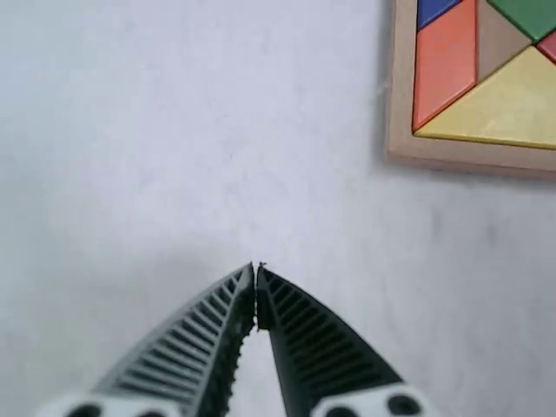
pixel (512, 154) camera distance:
16.5 cm.
3D dist pixel (533, 89) to pixel (399, 264):
10.0 cm.
distance from camera to pixel (111, 51):
18.3 cm.
